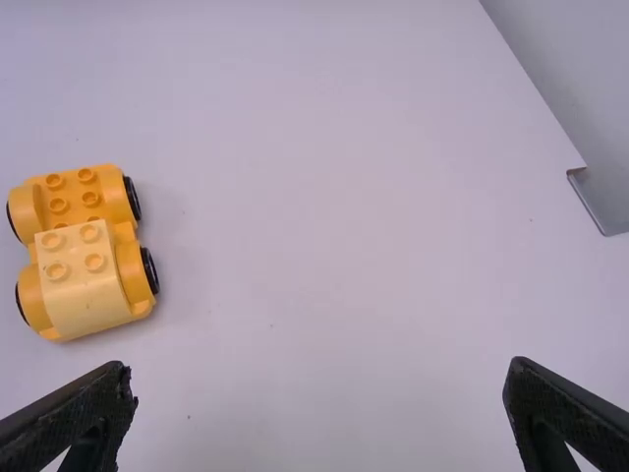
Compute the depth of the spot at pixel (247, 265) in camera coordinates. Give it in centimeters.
23.6 cm.
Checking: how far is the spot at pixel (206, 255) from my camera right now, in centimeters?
23.4 cm.
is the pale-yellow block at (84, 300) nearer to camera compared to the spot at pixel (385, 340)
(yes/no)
Yes.
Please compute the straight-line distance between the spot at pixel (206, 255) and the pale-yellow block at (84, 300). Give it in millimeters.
73 mm.
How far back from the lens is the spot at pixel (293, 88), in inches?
12.1 in.
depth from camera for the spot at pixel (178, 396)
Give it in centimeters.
19.8 cm.
